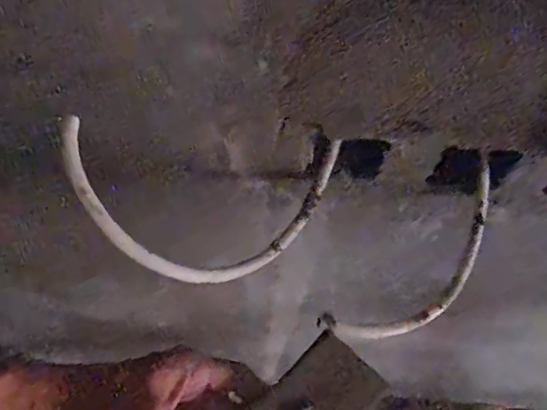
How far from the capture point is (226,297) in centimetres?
79.4

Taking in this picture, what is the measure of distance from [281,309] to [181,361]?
443mm

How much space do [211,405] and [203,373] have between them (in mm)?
22

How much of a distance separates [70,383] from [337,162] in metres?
0.263

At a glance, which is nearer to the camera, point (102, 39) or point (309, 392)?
point (102, 39)

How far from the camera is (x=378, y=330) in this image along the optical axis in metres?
0.403

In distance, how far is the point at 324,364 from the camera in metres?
0.374

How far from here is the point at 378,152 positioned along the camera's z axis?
0.450 metres

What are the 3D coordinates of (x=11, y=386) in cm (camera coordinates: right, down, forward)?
(-16.0, 11.1, 32.2)

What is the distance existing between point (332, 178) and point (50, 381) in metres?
0.266

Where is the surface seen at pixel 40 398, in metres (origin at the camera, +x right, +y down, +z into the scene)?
(-0.145, 0.121, 0.330)

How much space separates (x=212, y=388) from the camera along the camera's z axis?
36.5cm

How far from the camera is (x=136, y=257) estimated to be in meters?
0.346

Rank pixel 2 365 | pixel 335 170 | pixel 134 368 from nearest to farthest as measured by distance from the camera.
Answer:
pixel 2 365, pixel 134 368, pixel 335 170

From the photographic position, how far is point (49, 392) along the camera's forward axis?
0.333 meters

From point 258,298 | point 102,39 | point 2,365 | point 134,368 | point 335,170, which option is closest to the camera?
point 102,39

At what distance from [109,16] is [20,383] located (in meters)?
0.228

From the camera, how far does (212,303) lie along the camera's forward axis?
0.797 metres

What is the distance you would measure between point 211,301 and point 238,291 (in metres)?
0.045

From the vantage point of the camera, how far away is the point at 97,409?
34.2 cm

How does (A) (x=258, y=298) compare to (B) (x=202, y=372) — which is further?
(A) (x=258, y=298)

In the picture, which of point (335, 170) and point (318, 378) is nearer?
point (318, 378)

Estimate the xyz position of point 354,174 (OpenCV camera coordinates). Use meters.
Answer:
(0.071, -0.027, 0.462)
